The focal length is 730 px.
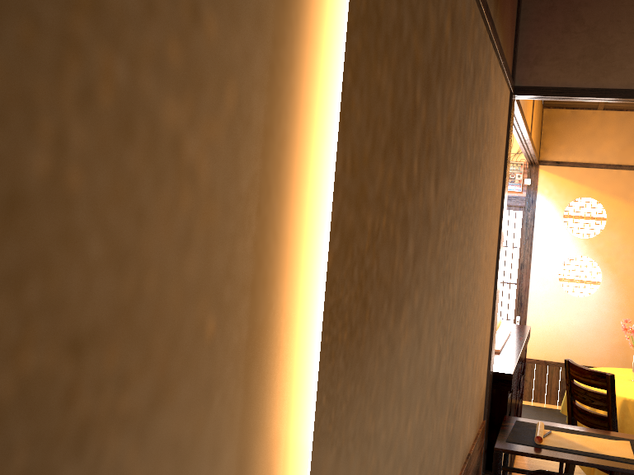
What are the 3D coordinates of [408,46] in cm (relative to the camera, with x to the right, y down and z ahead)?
(18, -38, 143)

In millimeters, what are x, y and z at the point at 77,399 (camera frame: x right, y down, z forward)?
(-198, 134, 619)

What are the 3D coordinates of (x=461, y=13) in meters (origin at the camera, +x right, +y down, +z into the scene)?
(0.40, -0.63, 2.01)

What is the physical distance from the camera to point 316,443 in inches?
42.6

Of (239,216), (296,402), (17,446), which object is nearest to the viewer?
(17,446)

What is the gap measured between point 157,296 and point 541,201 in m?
7.15

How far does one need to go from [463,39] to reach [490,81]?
2.58ft

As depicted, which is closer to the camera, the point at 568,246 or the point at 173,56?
the point at 173,56

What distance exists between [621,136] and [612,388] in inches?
150

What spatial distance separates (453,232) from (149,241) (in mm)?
1619

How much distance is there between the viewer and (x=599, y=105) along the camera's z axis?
6984 mm

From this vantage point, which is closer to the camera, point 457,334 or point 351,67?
point 351,67

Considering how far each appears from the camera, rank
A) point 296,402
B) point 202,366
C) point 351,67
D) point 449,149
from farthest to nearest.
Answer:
point 449,149, point 296,402, point 351,67, point 202,366

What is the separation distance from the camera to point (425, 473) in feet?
6.79

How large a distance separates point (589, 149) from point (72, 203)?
7363 millimetres

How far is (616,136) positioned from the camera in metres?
7.19

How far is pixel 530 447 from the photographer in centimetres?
323

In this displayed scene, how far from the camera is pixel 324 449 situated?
1.12m

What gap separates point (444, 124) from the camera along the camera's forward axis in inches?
74.9

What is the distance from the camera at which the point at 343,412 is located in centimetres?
121

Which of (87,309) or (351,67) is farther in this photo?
(351,67)

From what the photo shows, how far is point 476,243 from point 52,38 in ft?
7.87

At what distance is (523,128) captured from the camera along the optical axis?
4930 millimetres
